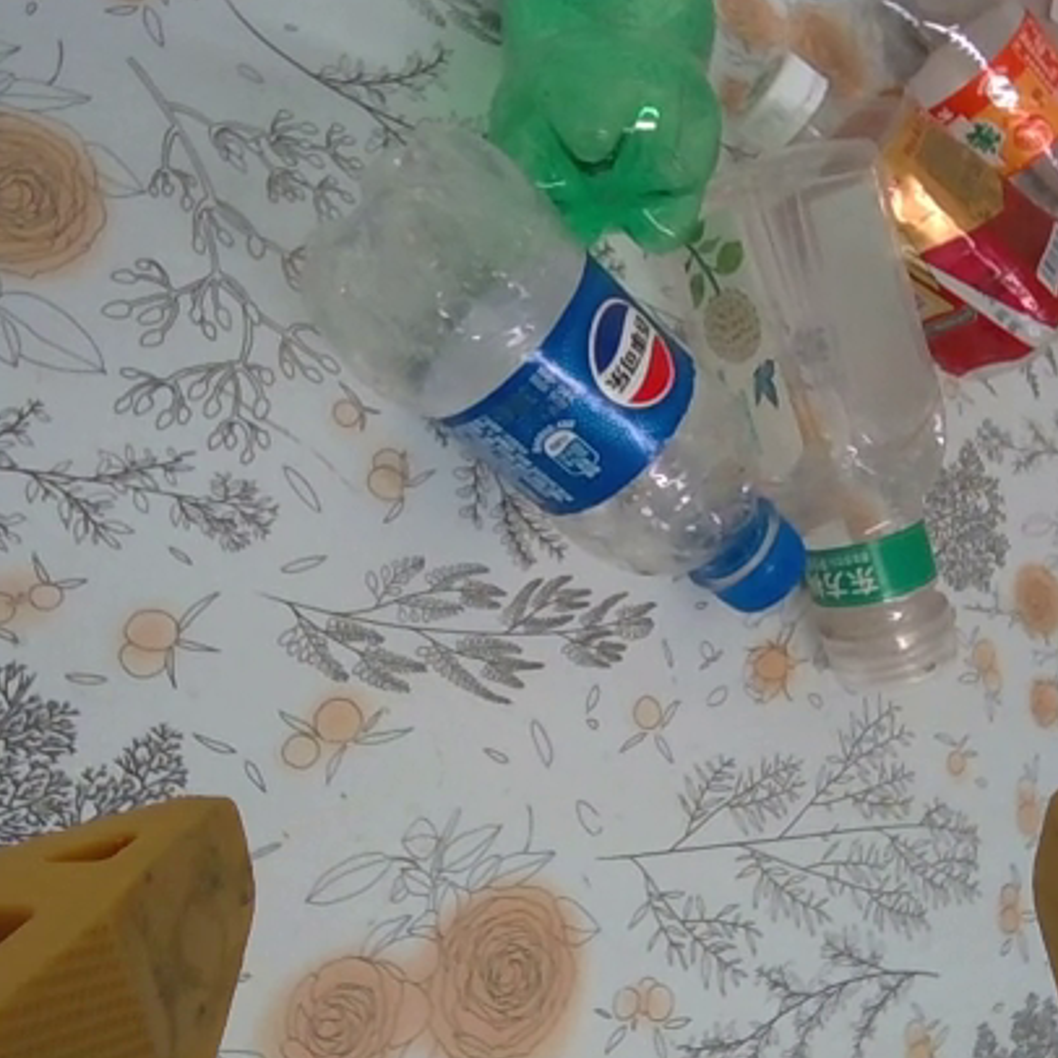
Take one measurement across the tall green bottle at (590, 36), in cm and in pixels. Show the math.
True size ~ 5.9 cm
Opposite edges: (501, 26), (713, 50)
Size in pixels = sqrt((713 - 501)**2 + (50 - 26)**2) = 213 px
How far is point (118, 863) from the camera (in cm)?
7.6
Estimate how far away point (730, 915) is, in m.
0.296
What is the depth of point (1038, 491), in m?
0.419
